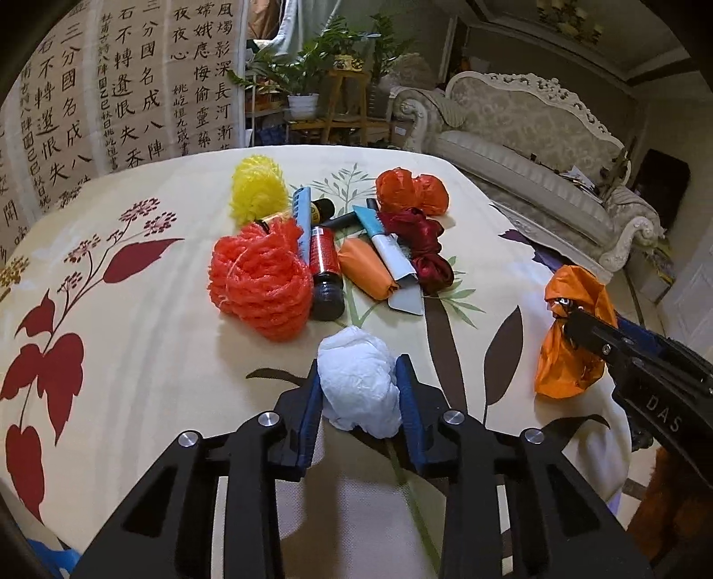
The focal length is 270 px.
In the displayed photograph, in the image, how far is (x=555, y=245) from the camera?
1.330m

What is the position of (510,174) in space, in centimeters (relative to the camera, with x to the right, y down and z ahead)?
(85.7, -71.3, 126.9)

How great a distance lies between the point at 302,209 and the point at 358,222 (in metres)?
0.069

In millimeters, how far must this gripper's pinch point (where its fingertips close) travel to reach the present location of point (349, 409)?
29

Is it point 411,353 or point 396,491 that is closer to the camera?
point 396,491

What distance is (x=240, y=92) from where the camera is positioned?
81.9cm

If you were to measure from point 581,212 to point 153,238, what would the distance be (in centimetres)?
176.2

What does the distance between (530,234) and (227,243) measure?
1727 millimetres

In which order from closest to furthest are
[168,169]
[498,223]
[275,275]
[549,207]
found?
[275,275] → [498,223] → [168,169] → [549,207]

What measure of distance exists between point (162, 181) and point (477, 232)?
0.416 metres

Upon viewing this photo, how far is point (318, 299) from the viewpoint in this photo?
0.501 ft

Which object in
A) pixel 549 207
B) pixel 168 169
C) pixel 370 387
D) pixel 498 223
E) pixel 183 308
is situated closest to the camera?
pixel 370 387

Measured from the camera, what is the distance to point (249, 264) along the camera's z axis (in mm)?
124

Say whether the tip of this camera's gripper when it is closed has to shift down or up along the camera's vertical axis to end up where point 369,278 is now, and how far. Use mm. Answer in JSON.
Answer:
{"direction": "up", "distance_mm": 48}

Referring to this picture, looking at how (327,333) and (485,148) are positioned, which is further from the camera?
(485,148)

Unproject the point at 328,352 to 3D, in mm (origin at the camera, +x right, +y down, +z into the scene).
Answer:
(-14, 23, 115)

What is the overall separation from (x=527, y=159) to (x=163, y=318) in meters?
1.830

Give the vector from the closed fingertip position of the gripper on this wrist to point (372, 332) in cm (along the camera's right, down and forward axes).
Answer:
(0.8, -1.5, 3.1)

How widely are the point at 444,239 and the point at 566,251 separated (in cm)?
160.7

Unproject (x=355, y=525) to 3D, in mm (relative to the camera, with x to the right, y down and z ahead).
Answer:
(-2, 99, 89)

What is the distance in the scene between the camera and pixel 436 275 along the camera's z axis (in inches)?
6.98

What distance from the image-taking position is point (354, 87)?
1.093 meters

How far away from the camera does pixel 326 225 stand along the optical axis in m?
0.218

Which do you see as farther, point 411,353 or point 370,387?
point 411,353

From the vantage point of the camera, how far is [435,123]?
1.392 meters

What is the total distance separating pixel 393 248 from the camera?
0.186 metres

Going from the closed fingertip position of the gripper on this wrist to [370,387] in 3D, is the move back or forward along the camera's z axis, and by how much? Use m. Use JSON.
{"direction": "back", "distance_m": 0.029}
